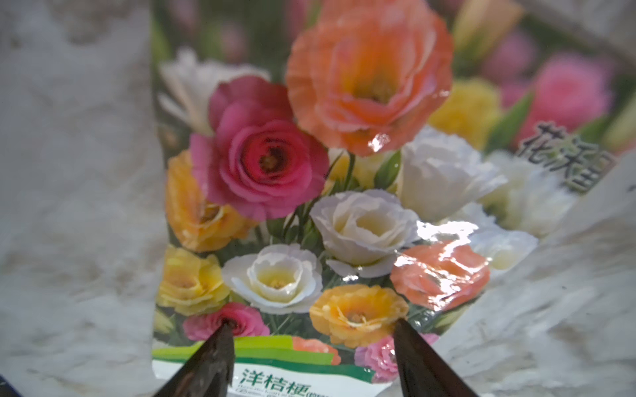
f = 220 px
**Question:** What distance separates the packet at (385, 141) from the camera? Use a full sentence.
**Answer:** The photo places the packet at (385, 141) at a depth of 56 mm.

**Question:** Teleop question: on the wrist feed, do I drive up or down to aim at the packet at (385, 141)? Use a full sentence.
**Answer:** For pointing at the packet at (385, 141), the required shift in the wrist image is up.

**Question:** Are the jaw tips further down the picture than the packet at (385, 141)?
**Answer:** Yes.

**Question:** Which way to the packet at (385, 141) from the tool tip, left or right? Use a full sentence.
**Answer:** Compared with the jaws, the packet at (385, 141) is off to the right.

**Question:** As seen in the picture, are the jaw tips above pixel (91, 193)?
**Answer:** No.

